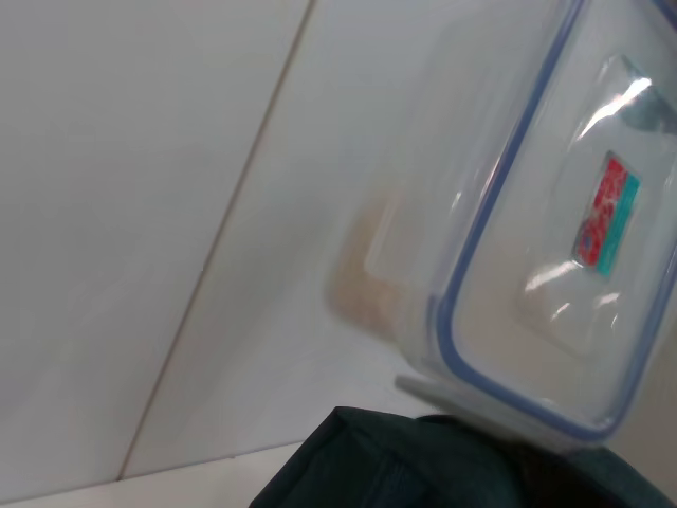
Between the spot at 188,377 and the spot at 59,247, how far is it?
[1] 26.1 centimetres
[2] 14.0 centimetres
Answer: 2
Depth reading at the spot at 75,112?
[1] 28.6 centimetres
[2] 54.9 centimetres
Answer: 1
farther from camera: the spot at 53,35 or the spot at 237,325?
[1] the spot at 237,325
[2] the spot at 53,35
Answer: 1
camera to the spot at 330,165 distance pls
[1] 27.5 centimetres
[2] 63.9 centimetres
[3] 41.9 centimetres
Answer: 3
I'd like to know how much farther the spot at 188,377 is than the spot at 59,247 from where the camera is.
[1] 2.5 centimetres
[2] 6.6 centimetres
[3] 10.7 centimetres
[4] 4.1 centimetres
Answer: 3
